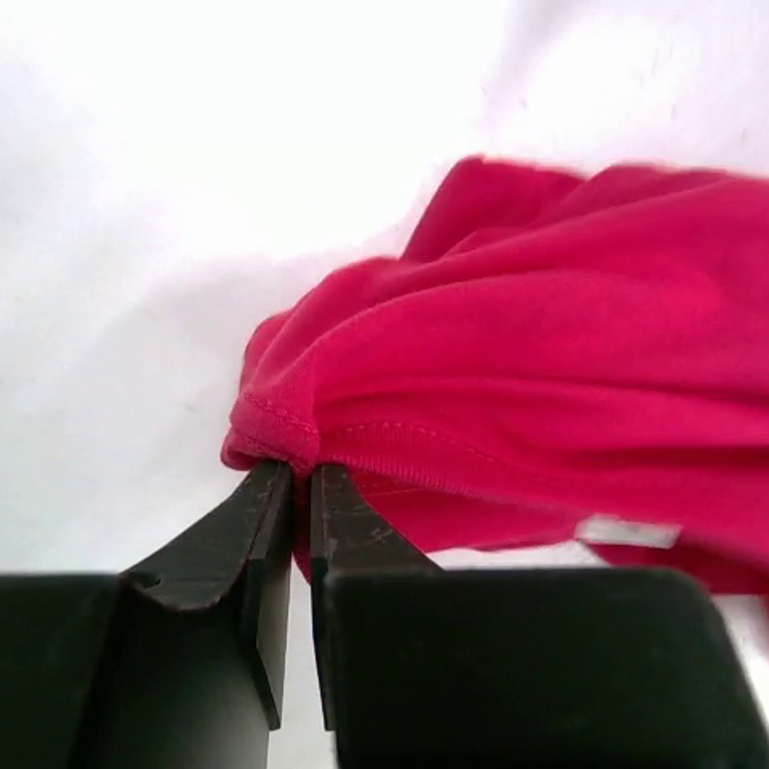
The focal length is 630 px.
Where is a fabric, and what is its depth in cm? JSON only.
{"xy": [575, 348], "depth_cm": 18.4}
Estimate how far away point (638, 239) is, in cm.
18.5
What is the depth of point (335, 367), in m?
0.16
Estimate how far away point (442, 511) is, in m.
0.19
